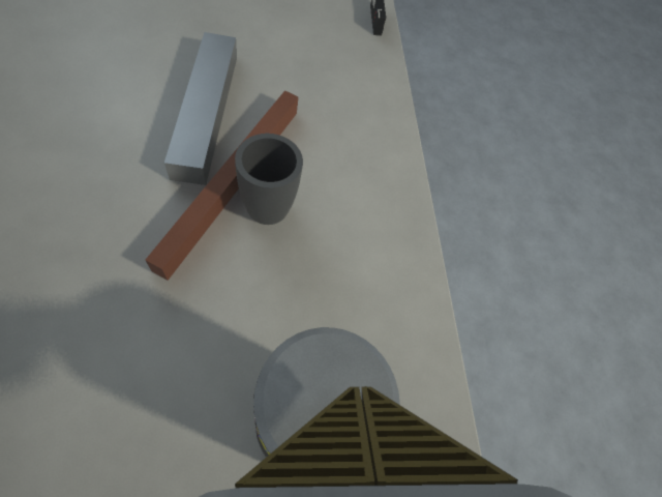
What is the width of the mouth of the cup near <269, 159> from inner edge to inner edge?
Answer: 0.039 m
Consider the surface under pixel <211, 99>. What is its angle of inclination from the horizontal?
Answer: 0 degrees
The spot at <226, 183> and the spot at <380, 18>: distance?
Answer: 0.272 m
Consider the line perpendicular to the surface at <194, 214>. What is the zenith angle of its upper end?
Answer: 0 degrees
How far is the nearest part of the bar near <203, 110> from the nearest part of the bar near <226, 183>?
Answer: 0.011 m
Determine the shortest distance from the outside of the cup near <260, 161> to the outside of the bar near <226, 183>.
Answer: 0.009 m
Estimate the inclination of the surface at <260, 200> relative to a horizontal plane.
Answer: 87 degrees
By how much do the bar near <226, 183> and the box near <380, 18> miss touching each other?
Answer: 0.153 m
